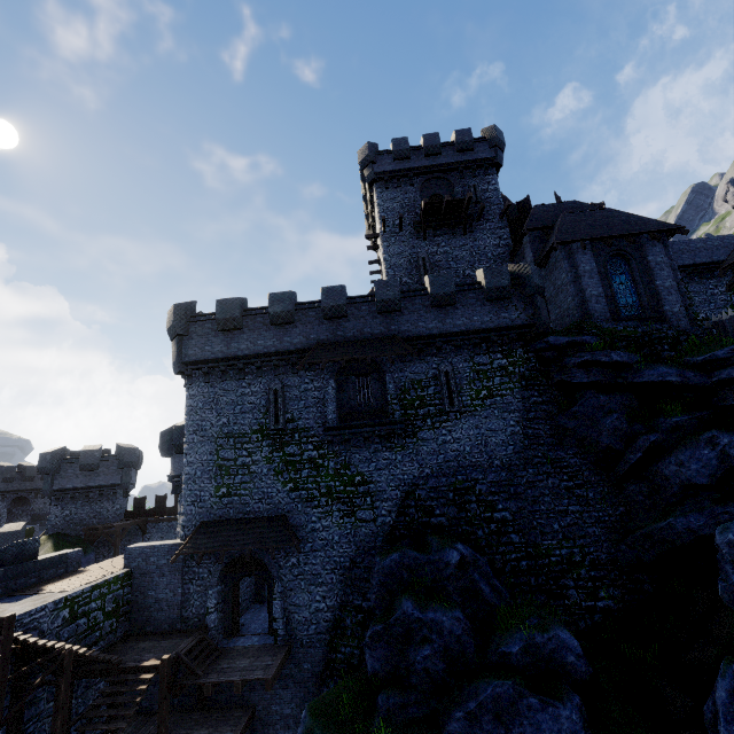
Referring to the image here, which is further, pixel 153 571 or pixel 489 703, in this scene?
pixel 153 571

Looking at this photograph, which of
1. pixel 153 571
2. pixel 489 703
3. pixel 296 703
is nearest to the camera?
pixel 489 703

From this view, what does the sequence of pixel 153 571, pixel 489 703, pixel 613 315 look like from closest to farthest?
1. pixel 489 703
2. pixel 153 571
3. pixel 613 315

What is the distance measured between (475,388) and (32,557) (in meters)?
22.8

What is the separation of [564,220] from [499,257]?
5.38 m

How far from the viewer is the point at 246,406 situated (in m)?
20.0

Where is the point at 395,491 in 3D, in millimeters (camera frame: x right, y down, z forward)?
(1410, 6246, 18422)

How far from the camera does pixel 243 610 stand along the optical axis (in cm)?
2102

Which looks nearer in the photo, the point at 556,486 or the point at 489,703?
the point at 489,703

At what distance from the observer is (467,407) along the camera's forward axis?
19234 mm

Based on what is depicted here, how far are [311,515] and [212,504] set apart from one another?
518 cm

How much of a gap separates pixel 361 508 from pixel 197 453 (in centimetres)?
919

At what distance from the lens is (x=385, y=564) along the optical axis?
15508 millimetres

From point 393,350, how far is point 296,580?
12271 millimetres

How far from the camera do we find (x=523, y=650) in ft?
41.8

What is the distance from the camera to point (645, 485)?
53.9ft

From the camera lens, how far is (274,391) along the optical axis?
20062mm

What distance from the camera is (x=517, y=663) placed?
12.7 m

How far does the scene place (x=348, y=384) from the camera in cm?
2038

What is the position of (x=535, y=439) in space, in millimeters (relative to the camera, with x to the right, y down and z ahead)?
(8441, 3659, 18438)

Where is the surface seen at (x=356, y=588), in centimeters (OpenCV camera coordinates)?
(-51, 1032, 1706)

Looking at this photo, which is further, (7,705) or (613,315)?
(613,315)

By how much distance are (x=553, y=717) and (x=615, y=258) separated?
21.4 meters
